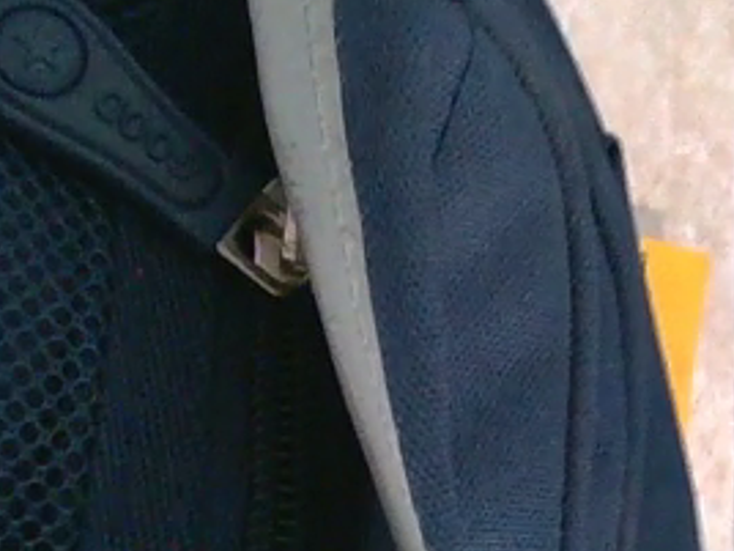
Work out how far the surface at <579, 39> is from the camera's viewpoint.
The surface at <579, 39> sits 0.43 metres from the camera.
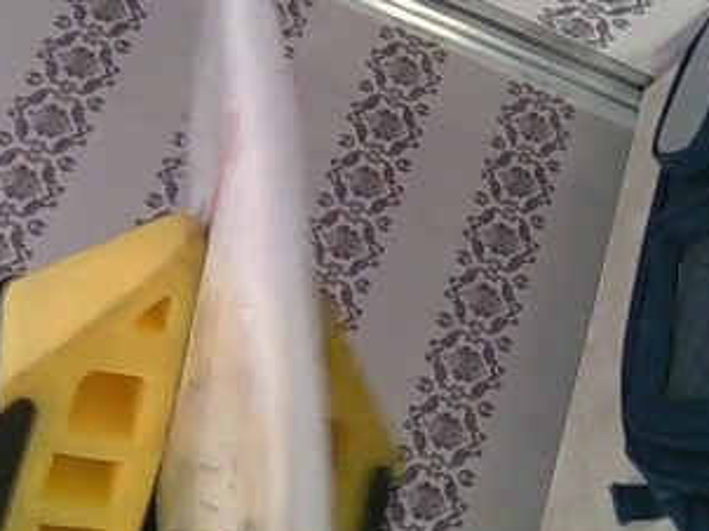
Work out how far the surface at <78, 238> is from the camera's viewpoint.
The surface at <78, 238> sits 0.74 metres from the camera.
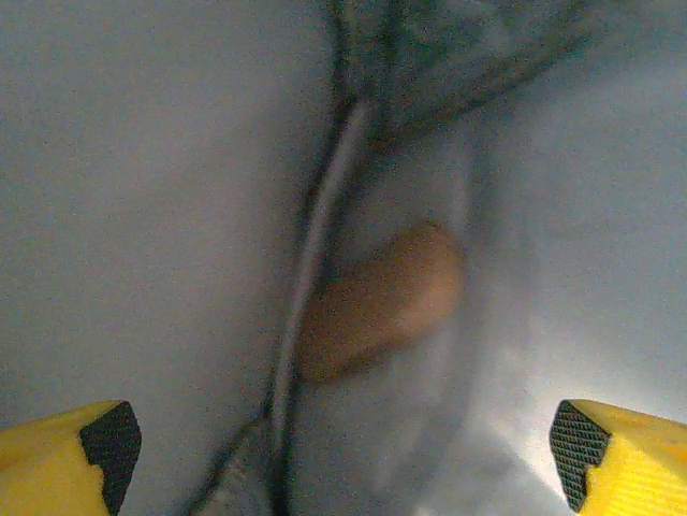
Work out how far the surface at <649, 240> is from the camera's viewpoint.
The surface at <649, 240> sits 0.22 metres from the camera.
